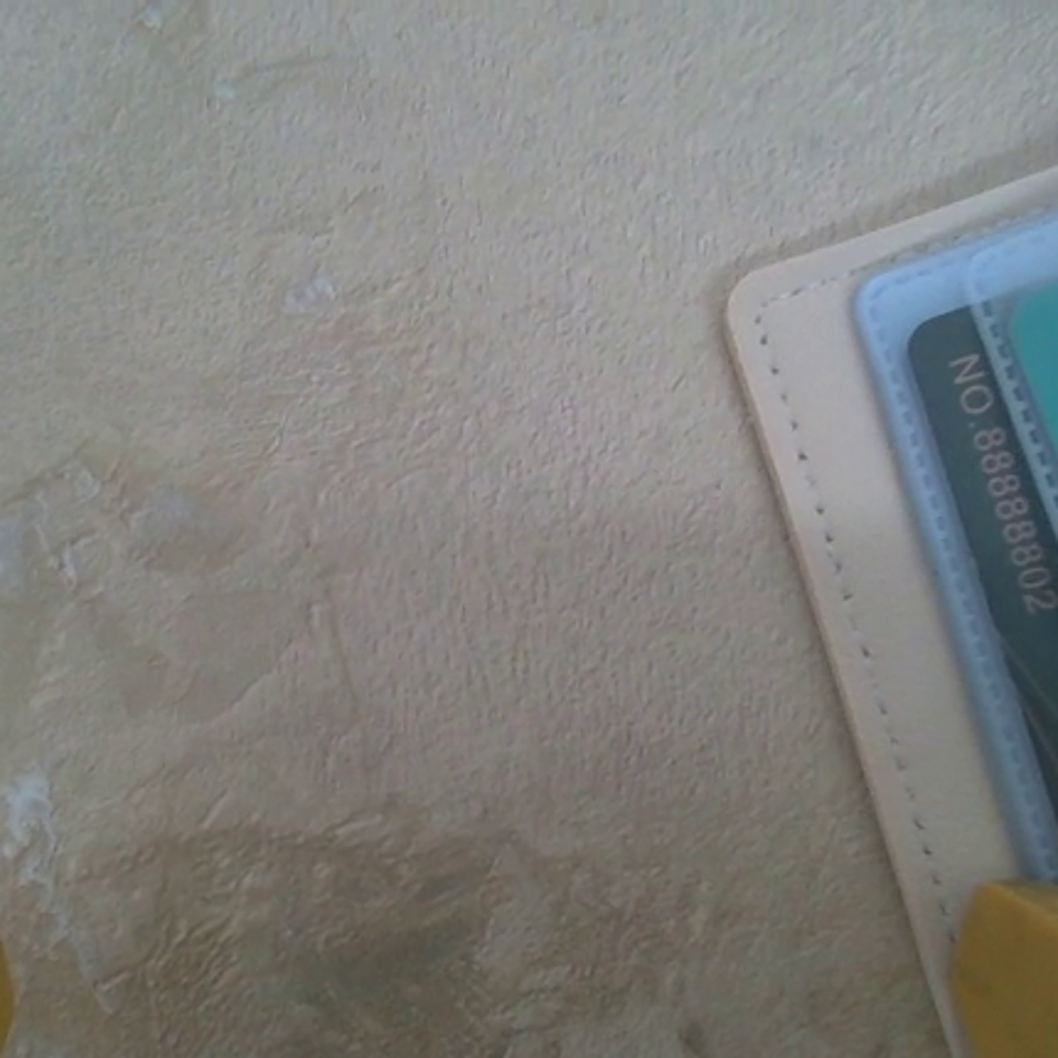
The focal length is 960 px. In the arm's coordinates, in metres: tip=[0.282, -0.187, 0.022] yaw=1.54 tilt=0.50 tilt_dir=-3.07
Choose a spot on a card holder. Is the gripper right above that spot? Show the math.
Card holder: at (830, 567)
Going straight down, the gripper lands at: (474, 913)
Offset right in the picture ≈ 0.036 m
Offset up in the picture ≈ 0.037 m
Picture right, in the arm's axes = (cos(yaw), sin(yaw)) = (cos(1.54), sin(1.54)) = (0.031, 1.000)
Picture up, in the arm's axes = (-sin(yaw), cos(yaw)) = (-1.000, 0.031)
Move = offset right · picture right + offset up · picture up = 0.036 · (0.031, 1.000) + 0.037 · (-1.000, 0.031) = (-0.036, 0.037) m
Goal = tip + move = (0.282, -0.187) + (-0.036, 0.037) = (0.246, -0.150) m
Distance to move = √((-0.036)² + 0.037²) = 0.052 m
Lined up (within 0.02 m)? 0.052 ≥ 0.02, so no
